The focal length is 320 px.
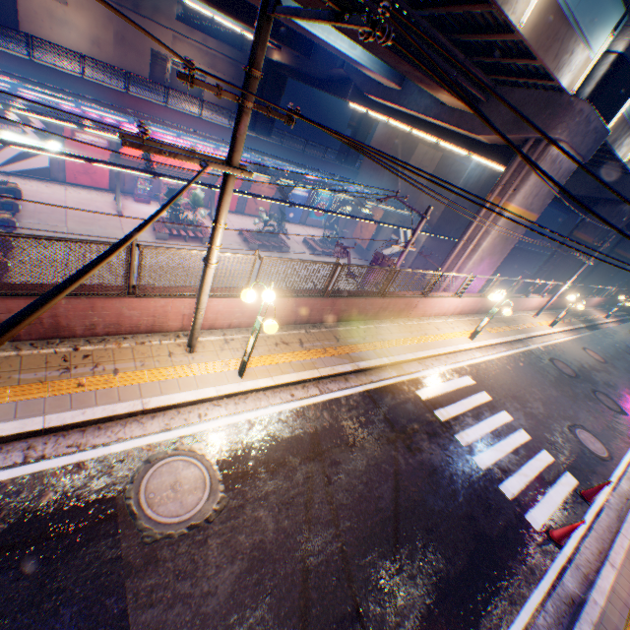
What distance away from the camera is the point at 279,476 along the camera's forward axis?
19.4 ft

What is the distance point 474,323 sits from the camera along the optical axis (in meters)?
15.3

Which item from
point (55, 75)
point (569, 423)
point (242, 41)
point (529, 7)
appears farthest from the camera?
point (242, 41)

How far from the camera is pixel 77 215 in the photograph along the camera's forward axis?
20766 mm

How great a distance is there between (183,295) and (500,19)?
12831 mm

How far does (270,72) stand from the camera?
32.9 meters

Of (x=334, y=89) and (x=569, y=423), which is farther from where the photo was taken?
(x=334, y=89)

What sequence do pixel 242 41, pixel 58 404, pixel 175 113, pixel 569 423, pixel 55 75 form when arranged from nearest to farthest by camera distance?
pixel 58 404 → pixel 569 423 → pixel 55 75 → pixel 175 113 → pixel 242 41

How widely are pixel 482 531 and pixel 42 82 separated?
30.6 meters

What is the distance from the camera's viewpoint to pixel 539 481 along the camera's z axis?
845cm

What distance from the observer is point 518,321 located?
59.3ft

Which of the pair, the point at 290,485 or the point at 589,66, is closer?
the point at 290,485

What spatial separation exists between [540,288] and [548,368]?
13.8 m

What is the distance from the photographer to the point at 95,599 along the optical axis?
3842 millimetres

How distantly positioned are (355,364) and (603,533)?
732cm

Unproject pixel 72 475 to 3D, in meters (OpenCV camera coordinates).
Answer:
(-3.64, 2.41, 4.73)

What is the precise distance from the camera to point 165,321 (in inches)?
281

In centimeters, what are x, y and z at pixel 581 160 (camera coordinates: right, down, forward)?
(1250, -723, 1479)

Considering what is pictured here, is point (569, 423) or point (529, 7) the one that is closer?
point (529, 7)

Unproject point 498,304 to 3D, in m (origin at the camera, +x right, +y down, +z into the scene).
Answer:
(9.94, -0.56, 17.05)

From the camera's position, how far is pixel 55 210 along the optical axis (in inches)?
799

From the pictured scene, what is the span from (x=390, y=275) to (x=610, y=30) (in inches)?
476

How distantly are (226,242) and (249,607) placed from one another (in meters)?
24.4
